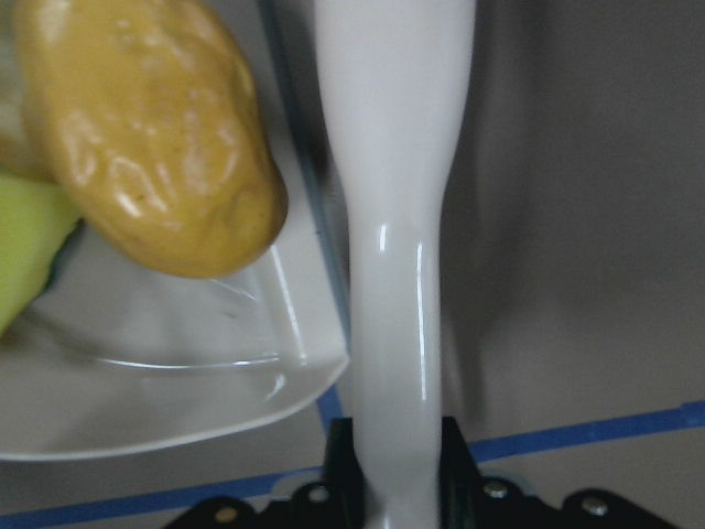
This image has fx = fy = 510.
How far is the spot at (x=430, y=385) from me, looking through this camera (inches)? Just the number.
5.2
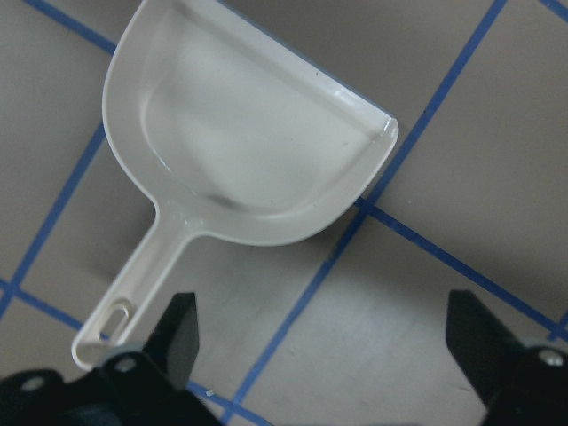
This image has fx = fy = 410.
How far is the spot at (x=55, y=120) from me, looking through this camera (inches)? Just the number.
15.0
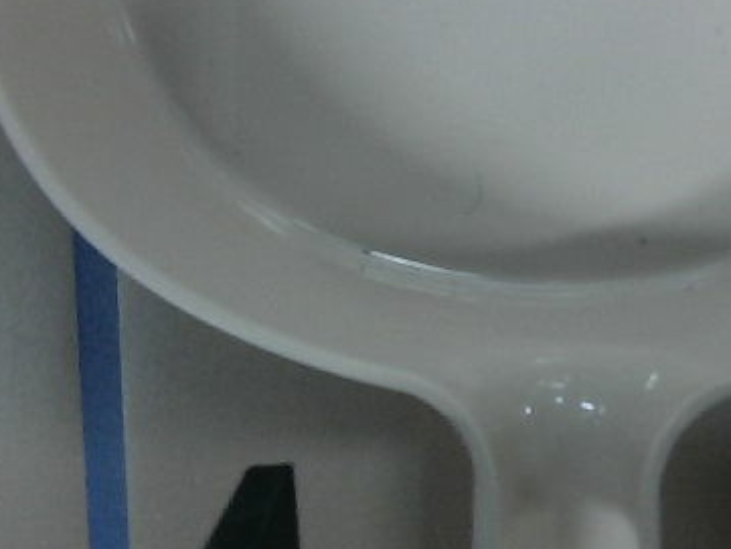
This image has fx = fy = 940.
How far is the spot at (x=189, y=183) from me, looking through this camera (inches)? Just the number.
7.4
